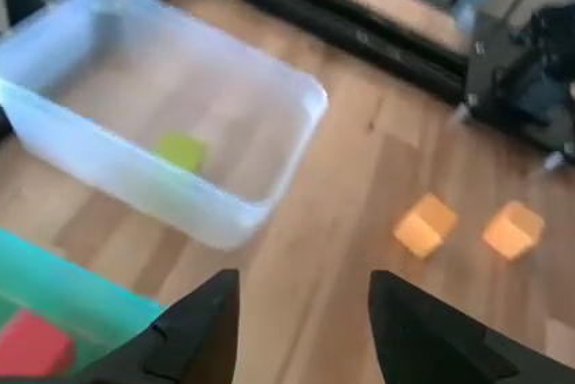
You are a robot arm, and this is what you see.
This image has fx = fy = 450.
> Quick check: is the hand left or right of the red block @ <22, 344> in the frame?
right
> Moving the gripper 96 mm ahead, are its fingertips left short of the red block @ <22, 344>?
no
